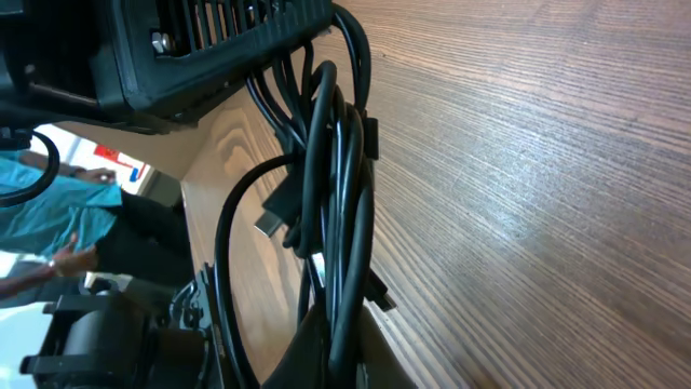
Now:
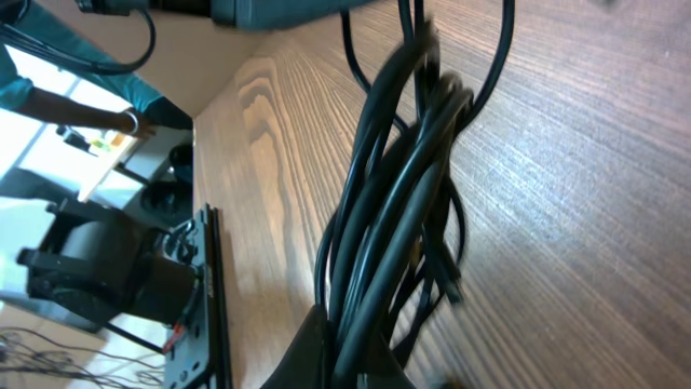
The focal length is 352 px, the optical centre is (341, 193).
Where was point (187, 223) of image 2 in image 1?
[189, 286]
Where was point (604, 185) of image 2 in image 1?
[557, 176]
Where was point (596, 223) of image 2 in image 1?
[557, 214]
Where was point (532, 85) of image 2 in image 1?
[477, 92]
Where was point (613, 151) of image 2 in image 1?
[559, 142]
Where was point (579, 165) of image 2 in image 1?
[532, 161]
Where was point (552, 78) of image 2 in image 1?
[492, 82]
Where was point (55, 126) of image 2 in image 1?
hidden
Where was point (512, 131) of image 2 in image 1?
[467, 139]
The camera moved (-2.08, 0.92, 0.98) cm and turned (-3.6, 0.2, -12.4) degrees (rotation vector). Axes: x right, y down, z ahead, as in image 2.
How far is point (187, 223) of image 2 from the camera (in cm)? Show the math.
Same point in image 1: (189, 286)
Lens distortion: small
Corrected for the turn = (189, 286) rotated by (3.6, -0.2, 12.4) degrees = (175, 229)
Parallax in x = 175 - 187 = -12 px
Pixels from centre = 175 - 341 = -166 px
Depth = (focal length * move right - pixels from centre * move ahead) / parallax = (352 * (-2.08) - (-166) * 0.98) / (-12) = (-732.16 - (-162.68)) / (-12) = -569.48 / (-12) = 47.5 cm
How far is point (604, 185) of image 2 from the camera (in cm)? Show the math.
Same point in image 1: (557, 176)
Lens distortion: small
Corrected for the turn = (557, 176) rotated by (3.6, -0.2, 12.4) degrees = (556, 201)
Parallax in x = 556 - 604 = -48 px
Pixels from centre = 556 - 341 = 215 px
Depth = (focal length * move right - pixels from centre * move ahead) / parallax = (352 * (-2.08) - 215 * 0.98) / (-48) = (-732.16 - 210.7) / (-48) = -942.86 / (-48) = 19.6 cm
